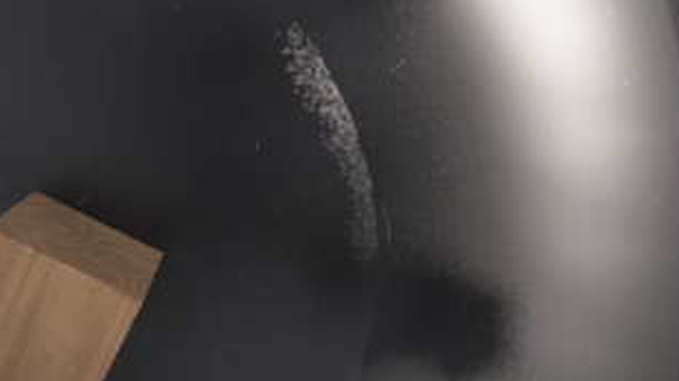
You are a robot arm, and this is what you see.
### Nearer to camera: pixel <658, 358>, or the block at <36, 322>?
block at <36, 322>

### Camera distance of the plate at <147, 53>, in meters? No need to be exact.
0.13

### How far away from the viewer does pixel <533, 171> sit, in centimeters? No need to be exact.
13

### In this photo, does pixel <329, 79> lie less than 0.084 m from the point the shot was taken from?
no

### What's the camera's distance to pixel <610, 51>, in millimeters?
122

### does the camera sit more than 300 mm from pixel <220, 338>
no

